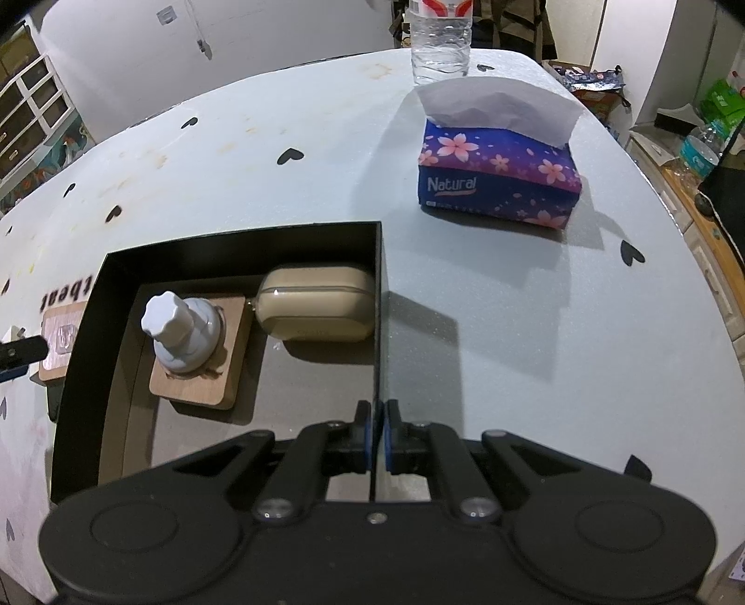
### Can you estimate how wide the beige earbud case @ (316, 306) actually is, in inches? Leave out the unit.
1.6

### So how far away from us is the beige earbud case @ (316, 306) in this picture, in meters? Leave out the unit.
0.178

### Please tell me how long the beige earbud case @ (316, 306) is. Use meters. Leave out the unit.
0.067

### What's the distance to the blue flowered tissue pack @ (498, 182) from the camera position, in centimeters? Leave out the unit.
20.5

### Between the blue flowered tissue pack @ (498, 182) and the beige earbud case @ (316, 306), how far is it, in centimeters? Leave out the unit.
14.1

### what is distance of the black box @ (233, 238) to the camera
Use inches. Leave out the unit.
6.6

